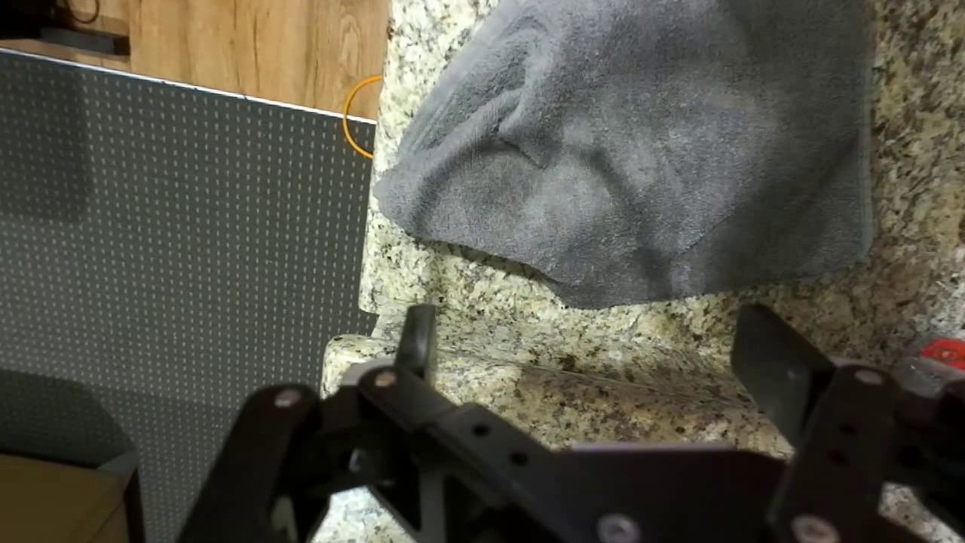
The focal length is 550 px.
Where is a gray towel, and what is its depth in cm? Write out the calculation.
Position in the image: (641, 166)
Opposite edges: (399, 153), (868, 153)
Size in the image = 868 - 399 = 469 px
Real size: about 38.2 cm
Depth = focal length * real size / size in the image = 550 * 38.2 / 469 = 44.8 cm
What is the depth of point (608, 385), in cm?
43.8
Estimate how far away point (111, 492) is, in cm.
165.7
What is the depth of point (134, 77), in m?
1.265
